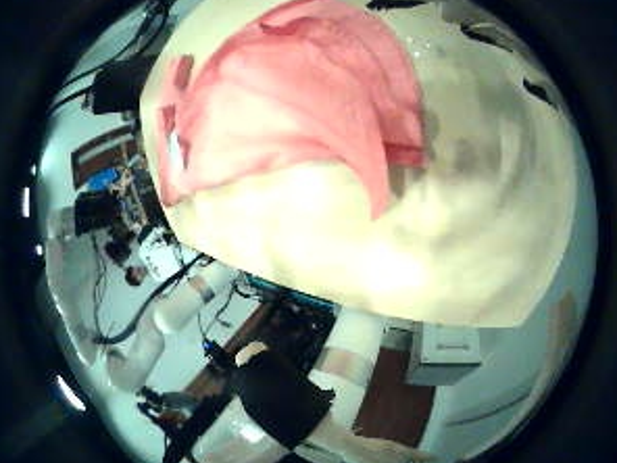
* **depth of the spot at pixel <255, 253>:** 32.9 cm
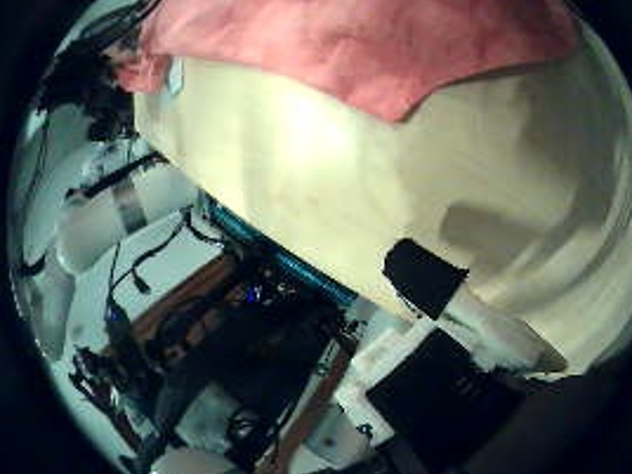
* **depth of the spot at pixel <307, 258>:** 15.7 cm
